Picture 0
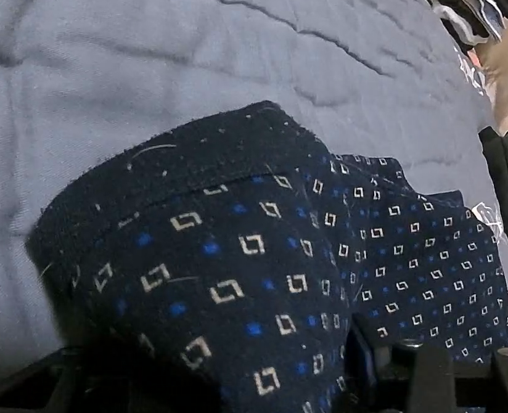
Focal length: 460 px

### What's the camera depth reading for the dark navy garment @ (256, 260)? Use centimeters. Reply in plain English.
Looking through the camera, the dark navy garment @ (256, 260) is about 8.8 centimetres away.

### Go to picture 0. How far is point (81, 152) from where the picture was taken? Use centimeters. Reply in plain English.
The distance between the lens and point (81, 152) is 12.0 centimetres.

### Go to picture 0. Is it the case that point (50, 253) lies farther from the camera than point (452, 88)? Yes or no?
No

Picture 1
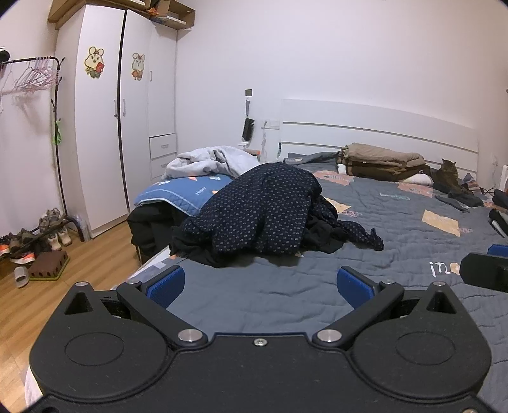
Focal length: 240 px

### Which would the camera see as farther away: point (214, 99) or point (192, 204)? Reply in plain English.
Depth comparison of point (214, 99) and point (192, 204): the farther is point (214, 99).

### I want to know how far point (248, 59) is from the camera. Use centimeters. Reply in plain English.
The distance from the camera to point (248, 59) is 178.8 centimetres.

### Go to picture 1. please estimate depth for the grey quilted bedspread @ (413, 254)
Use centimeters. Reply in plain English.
Seen from the camera, the grey quilted bedspread @ (413, 254) lies at a depth of 59.1 centimetres.

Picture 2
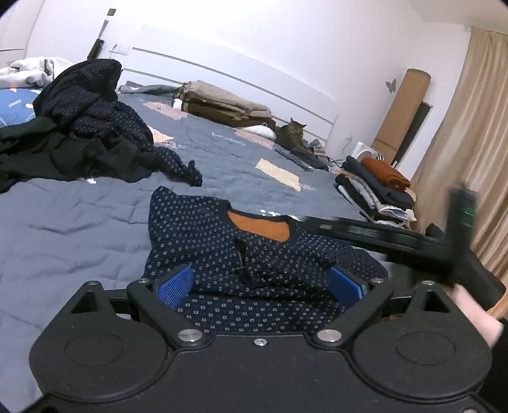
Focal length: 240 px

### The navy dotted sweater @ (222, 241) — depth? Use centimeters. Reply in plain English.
The depth at the navy dotted sweater @ (222, 241) is 38.5 centimetres.

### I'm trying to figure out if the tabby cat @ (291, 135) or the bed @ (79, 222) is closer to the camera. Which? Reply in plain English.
Between the tabby cat @ (291, 135) and the bed @ (79, 222), the one more in the foreground is the bed.

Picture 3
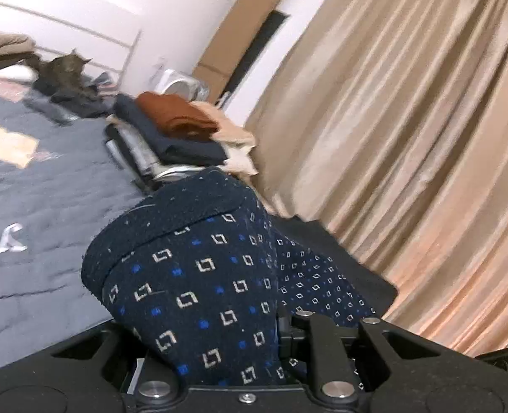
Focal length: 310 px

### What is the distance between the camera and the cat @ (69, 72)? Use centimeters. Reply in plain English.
Looking through the camera, the cat @ (69, 72) is about 121.8 centimetres away.

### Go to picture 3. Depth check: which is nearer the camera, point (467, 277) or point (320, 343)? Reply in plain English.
The nearer to the camera, of point (467, 277) and point (320, 343), is point (320, 343).

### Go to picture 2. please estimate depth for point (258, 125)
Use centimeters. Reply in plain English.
The depth at point (258, 125) is 148.7 centimetres.

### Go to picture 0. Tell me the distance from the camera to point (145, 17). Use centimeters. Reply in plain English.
Looking through the camera, point (145, 17) is about 15.6 centimetres away.

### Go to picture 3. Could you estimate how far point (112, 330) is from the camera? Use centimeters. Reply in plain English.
Point (112, 330) appears at a camera distance of 7.8 centimetres.

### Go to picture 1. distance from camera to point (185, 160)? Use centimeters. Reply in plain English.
The z-distance from the camera to point (185, 160) is 107.6 centimetres.

